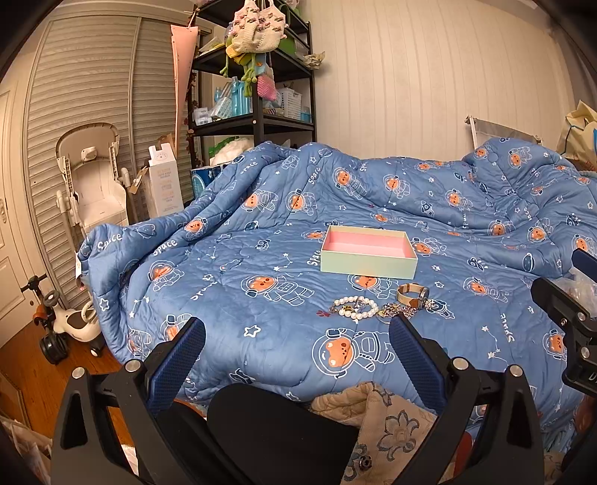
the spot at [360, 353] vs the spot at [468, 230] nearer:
the spot at [360, 353]
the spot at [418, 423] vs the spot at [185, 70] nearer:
the spot at [418, 423]
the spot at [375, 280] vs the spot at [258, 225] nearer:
the spot at [375, 280]
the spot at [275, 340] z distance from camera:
30 centimeters
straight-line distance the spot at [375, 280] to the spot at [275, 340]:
24 centimeters
